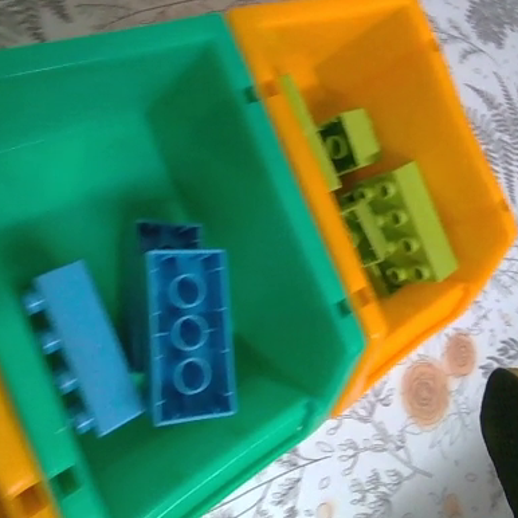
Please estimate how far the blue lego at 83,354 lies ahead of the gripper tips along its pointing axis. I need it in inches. 3.1 in along the approach axis.
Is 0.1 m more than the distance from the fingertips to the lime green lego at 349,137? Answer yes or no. No
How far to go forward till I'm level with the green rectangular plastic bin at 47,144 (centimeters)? Still 15.5 cm.
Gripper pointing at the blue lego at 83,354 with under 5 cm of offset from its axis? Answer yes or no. No
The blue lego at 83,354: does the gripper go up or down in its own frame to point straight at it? To aim directly at the blue lego at 83,354, the end effector must shift, in its own frame, down.
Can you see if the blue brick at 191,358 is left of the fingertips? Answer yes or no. Yes
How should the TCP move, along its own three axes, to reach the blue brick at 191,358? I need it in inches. Move 0.5 in left, 2.6 in down and 3.2 in forward.
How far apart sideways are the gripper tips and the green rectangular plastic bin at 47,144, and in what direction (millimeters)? Roughly 79 mm left.
